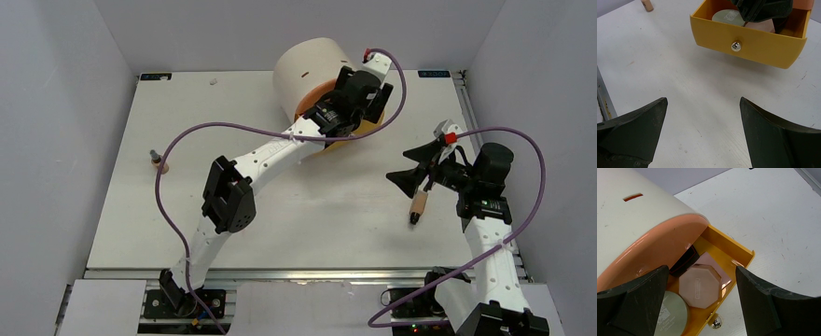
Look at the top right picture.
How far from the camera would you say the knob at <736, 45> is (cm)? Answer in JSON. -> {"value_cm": 27.3}
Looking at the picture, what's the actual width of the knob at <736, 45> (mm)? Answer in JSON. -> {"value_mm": 19}
